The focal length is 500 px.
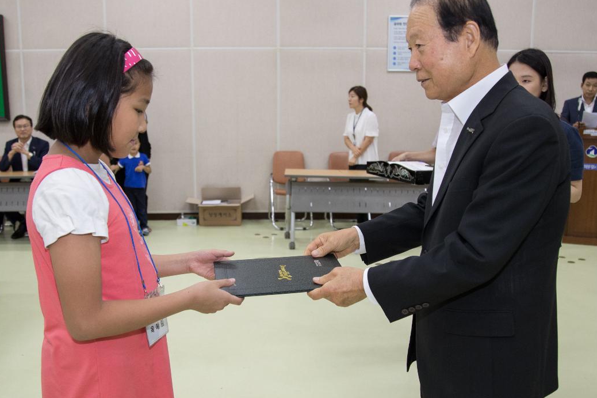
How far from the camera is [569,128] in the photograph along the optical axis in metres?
2.55

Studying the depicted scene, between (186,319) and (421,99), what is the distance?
15.7 feet

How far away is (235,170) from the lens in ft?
22.9

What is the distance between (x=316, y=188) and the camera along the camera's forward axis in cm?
566

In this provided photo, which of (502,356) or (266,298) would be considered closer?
(502,356)

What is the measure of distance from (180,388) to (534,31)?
663 cm

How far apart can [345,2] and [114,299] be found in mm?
6384

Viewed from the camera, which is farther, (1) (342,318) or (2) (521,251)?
(1) (342,318)

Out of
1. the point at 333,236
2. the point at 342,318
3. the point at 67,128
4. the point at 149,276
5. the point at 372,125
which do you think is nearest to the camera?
the point at 67,128

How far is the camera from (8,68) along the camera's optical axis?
6621mm

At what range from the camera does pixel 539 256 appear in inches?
44.1

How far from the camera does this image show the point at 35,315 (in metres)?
3.61

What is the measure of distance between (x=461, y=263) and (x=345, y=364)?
2040 mm

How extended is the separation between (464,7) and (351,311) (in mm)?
2949

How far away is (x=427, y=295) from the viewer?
1.14 m

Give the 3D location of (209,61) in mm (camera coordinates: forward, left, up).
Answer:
(6736, 1212, 1862)

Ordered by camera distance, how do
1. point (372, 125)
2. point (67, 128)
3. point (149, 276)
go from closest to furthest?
point (67, 128)
point (149, 276)
point (372, 125)

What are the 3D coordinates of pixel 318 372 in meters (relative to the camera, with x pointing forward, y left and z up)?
(2.84, -0.11, -0.97)

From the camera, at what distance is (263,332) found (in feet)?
11.0

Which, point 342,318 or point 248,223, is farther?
point 248,223

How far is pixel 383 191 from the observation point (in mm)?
5620

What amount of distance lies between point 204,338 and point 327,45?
474cm

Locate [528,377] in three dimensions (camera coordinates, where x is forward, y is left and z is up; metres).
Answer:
(1.15, -0.51, -0.40)
